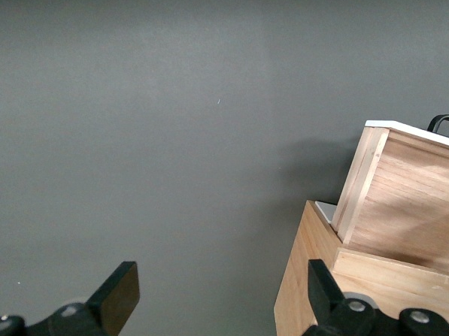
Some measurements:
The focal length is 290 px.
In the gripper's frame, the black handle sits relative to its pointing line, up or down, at 11.1 cm up.
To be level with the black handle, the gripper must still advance 25.1 cm.
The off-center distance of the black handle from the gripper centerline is 28.4 cm to the right.
